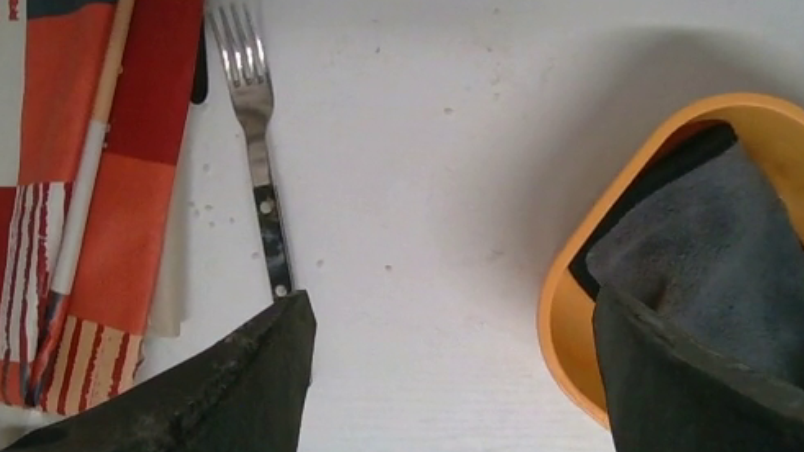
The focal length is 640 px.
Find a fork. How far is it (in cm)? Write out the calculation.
Location: (239, 43)
Endpoints: (228, 4), (288, 254)
Size in the image = √((288 - 228)² + (254 - 4)²) = 257 px
True size ≈ 14.4 cm
Depth = focal length · true size / size in the image = 640 · 14.4 / 257 = 35.9 cm
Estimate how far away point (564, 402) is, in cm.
35.2
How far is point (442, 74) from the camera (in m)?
0.352
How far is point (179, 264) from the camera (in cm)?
36.1
